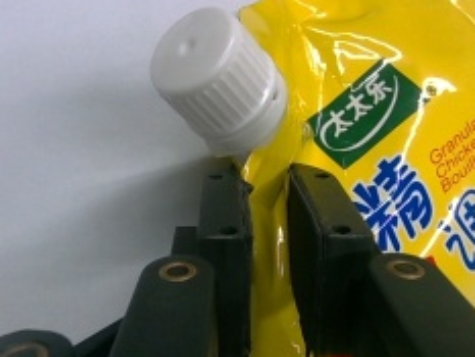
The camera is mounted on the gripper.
<question>Before I do anything, I need to know how wide the white cap is.</question>
<answer>2.1 cm</answer>
<question>What is the maximum extent of the white cap?</question>
<answer>3.1 cm</answer>
<question>Looking at this photo, what's the depth of the white cap?</question>
<answer>8.7 cm</answer>
